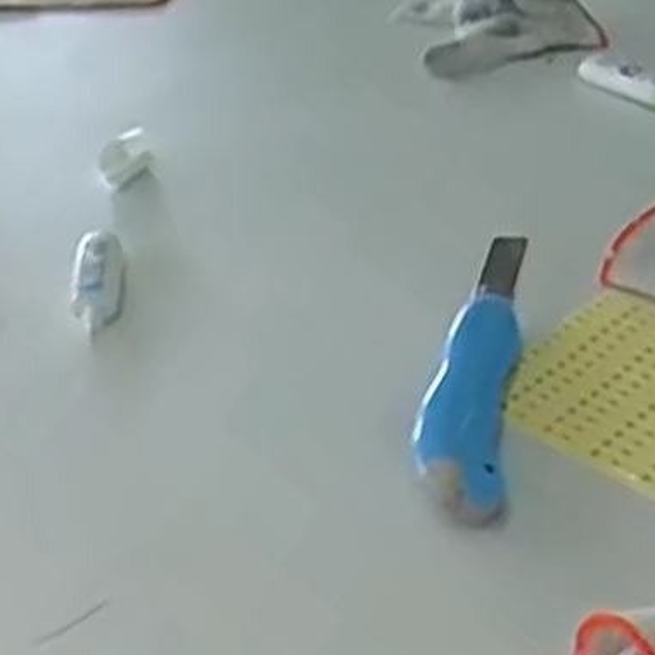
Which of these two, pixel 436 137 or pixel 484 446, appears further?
pixel 436 137

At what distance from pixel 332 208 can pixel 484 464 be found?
0.513m

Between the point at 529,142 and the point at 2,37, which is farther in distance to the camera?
the point at 2,37

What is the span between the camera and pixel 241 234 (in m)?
1.064

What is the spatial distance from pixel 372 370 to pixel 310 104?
0.696 ft

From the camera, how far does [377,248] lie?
39.78 inches

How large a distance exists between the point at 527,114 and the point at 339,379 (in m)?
0.267

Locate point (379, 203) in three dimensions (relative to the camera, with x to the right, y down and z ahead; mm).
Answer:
(39, -95, 1000)

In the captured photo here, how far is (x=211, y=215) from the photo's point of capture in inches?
42.33

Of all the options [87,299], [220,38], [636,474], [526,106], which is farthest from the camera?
[220,38]

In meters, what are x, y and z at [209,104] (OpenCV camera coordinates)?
(-0.096, -0.183, 1.073)

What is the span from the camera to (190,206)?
1082 millimetres

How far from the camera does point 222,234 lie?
107.1cm

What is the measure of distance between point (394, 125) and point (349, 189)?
0.071 metres

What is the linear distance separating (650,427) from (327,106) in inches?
20.36

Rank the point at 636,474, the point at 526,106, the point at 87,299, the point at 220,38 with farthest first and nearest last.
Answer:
the point at 220,38
the point at 526,106
the point at 87,299
the point at 636,474

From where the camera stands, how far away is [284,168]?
1041mm

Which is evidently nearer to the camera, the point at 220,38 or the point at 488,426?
the point at 488,426

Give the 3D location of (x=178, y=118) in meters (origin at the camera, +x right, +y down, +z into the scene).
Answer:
(-0.124, -0.174, 1.089)

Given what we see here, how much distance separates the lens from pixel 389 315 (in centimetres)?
101.9

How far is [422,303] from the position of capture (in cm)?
99.9

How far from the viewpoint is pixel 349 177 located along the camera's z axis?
1.009m

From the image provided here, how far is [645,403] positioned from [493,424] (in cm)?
6.8
